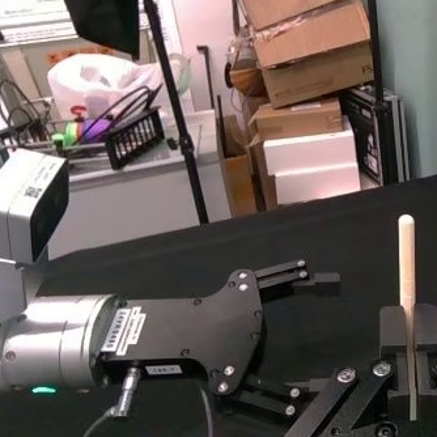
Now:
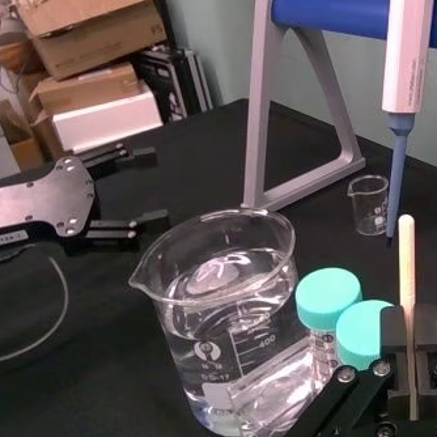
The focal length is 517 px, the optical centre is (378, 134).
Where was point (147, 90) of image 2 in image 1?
[348, 128]
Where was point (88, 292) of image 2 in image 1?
[239, 422]
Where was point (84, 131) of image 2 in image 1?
[287, 160]
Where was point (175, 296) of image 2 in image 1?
out of view
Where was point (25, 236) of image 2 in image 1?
[179, 370]
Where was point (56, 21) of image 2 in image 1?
[282, 55]
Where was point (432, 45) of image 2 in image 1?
out of view
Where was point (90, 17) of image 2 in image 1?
[311, 54]
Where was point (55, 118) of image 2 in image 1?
[266, 144]
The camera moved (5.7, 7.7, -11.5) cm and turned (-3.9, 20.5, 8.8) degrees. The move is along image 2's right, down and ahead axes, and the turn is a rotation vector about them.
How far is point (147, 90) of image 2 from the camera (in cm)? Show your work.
In image 1: (348, 128)
Lens distortion: small
Corrected for the turn = (348, 128) rotated by (3.9, -20.5, -8.8) degrees = (147, 111)
Shift in y = 111 − 90 = 21 px
Pixels from centre = 111 − 134 = -23 px
Depth = (focal length × move down − pixels from centre × move ahead) ÷ shift = (517 × 7.7 − (-23) × (-11.5)) ÷ 21 = (3980.9 − 264.5) ÷ 21 = 3716.4 ÷ 21 = 177.0 cm
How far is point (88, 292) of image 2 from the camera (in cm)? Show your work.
In image 1: (239, 422)
Lens distortion: too large to triangulate
Depth by eye ≈ 46.6 cm
